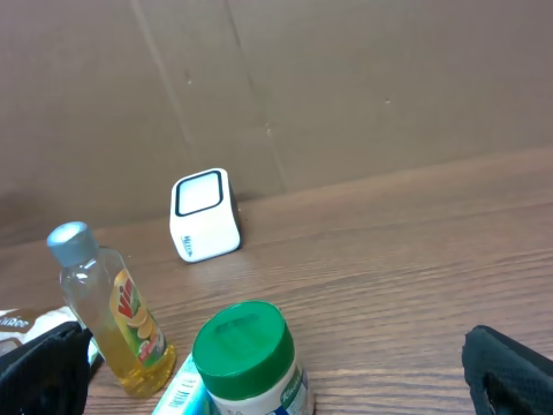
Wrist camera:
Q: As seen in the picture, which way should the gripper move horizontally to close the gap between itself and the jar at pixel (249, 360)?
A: Left.
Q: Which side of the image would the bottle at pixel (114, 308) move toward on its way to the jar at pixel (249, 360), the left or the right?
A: Right.
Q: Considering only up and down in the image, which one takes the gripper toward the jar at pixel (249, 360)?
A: Down.
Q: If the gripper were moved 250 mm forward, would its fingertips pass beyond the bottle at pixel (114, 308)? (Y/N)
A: Y.
